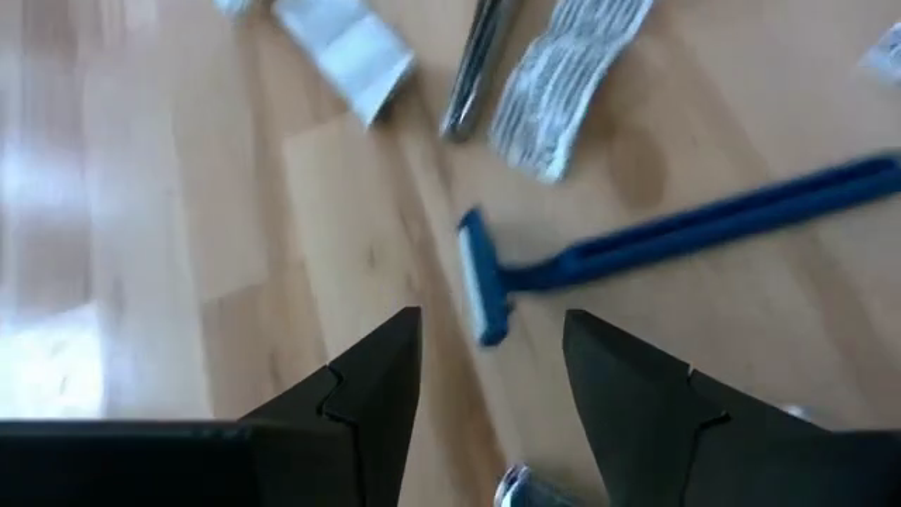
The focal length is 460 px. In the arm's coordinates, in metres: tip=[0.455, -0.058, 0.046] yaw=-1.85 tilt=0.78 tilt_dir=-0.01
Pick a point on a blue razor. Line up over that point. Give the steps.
Blue razor: pixel (662, 241)
Where the gripper would land: (498, 340)
Offset right in the picture ~ 0.043 m
Offset up in the picture ~ 0.025 m
Picture right, in the arm's axes = (cos(yaw), sin(yaw)) = (cos(-1.85), sin(-1.85)) = (-0.276, -0.961)
Picture up, in the arm's axes = (-sin(yaw), cos(yaw)) = (0.961, -0.276)
Move = offset right * picture right + offset up * picture up = 0.043 * (-0.276, -0.961) + 0.025 * (0.961, -0.276) = (0.012, -0.048) m
Goal = tip + move = (0.455, -0.058) + (0.012, -0.048) = (0.467, -0.106) m
Length of the move = sqrt(0.012**2 + (-0.048)**2) = 0.049 m
Lined up before moving (within 0.02 m)? 0.049 >= 0.02, so no
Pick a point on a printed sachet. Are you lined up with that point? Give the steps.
Printed sachet: pixel (572, 71)
Where the gripper would land: (498, 340)
Offset right in the picture ~ 0.026 m
Offset up in the picture ~ 0.080 m
Picture right, in the arm's axes = (cos(yaw), sin(yaw)) = (cos(-1.85), sin(-1.85)) = (-0.276, -0.961)
Picture up, in the arm's axes = (-sin(yaw), cos(yaw)) = (0.961, -0.276)
Move = offset right * picture right + offset up * picture up = 0.026 * (-0.276, -0.961) + 0.080 * (0.961, -0.276) = (0.070, -0.047) m
Goal = tip + move = (0.455, -0.058) + (0.070, -0.047) = (0.525, -0.105) m
Length of the move = sqrt(0.070**2 + (-0.047)**2) = 0.084 m
Lined up (within 0.02 m)? 0.084 >= 0.02, so no
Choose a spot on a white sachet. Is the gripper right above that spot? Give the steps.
White sachet: pixel (345, 41)
Where the gripper would land: (498, 340)
Offset right in the picture ~ -0.054 m
Offset up in the picture ~ 0.117 m
Picture right, in the arm's axes = (cos(yaw), sin(yaw)) = (cos(-1.85), sin(-1.85)) = (-0.276, -0.961)
Picture up, in the arm's axes = (-sin(yaw), cos(yaw)) = (0.961, -0.276)
Move = offset right * picture right + offset up * picture up = -0.054 * (-0.276, -0.961) + 0.117 * (0.961, -0.276) = (0.127, 0.020) m
Goal = tip + move = (0.455, -0.058) + (0.127, 0.020) = (0.582, -0.038) m
Length of the move = sqrt(0.127**2 + 0.020**2) = 0.129 m
Lined up (within 0.02 m)? 0.129 >= 0.02, so no
